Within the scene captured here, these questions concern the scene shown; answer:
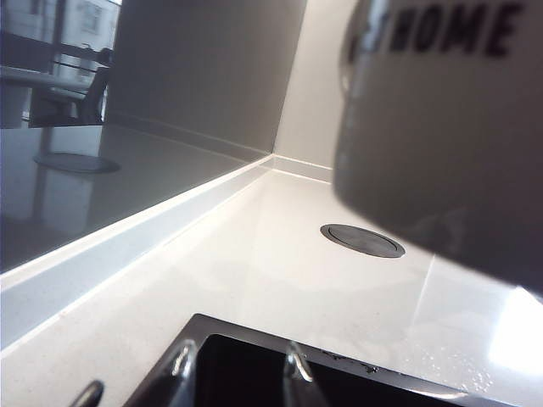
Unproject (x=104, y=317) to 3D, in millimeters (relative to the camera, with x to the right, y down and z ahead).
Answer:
(-159, 103, 354)

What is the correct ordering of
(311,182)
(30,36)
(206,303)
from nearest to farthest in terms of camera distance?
(30,36), (206,303), (311,182)

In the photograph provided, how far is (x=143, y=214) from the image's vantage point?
499 millimetres

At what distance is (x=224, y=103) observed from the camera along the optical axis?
2.380ft

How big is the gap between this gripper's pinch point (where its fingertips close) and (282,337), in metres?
0.30

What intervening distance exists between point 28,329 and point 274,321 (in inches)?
8.72

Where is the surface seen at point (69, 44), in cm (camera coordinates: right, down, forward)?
(-17.2, -13.1, 31.7)

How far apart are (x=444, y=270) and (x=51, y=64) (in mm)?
670

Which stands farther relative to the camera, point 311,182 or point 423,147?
point 311,182

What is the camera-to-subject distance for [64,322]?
33.4cm

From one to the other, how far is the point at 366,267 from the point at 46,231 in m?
0.46

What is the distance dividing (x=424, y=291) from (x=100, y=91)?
50.8 centimetres

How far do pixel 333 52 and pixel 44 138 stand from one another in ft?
3.40

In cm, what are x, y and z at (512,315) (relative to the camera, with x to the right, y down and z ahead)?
(34.4, 16.4, 57.1)

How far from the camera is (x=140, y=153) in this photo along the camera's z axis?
473 mm

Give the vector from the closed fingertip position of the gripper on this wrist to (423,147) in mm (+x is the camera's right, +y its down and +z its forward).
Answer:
(35, -48, -25)

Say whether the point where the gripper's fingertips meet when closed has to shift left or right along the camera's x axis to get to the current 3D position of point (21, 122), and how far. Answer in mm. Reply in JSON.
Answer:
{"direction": "left", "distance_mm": 181}

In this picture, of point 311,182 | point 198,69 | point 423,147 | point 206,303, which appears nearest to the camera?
point 423,147

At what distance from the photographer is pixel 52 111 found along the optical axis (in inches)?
12.40

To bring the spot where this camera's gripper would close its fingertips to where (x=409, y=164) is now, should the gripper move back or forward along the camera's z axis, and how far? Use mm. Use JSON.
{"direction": "back", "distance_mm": 23}

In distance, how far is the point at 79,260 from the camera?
14.30 inches

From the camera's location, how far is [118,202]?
17.74 inches

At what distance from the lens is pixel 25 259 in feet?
1.04

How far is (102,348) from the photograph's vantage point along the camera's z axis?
0.31m

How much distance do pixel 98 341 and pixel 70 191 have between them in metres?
0.14

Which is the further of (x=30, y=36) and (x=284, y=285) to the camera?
(x=284, y=285)

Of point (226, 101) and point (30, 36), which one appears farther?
point (226, 101)
